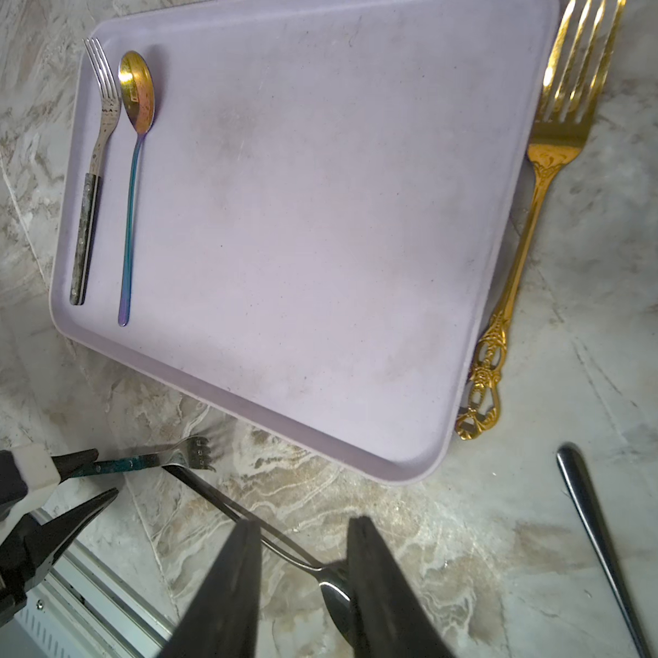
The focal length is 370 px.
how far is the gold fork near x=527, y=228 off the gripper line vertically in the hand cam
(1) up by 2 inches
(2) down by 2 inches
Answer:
(1)
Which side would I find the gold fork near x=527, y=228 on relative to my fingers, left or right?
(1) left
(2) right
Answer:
(2)
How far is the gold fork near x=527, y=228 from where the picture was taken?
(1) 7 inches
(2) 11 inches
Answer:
(1)
